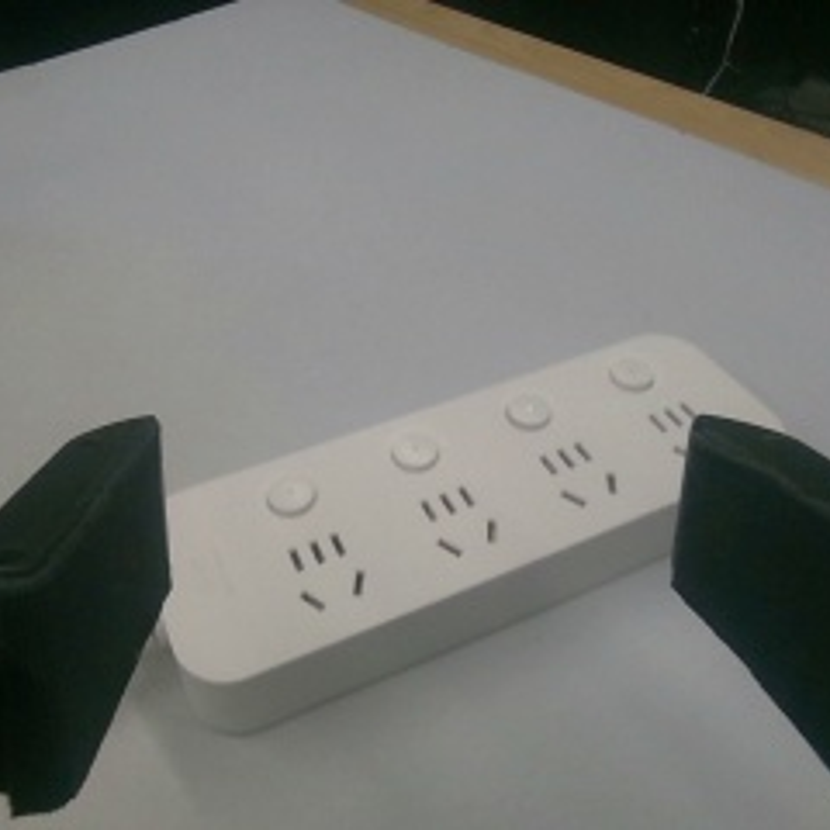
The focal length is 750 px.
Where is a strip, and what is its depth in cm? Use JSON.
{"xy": [437, 520], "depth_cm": 22.1}
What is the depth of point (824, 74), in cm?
207.2
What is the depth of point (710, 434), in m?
0.089
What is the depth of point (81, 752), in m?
0.071
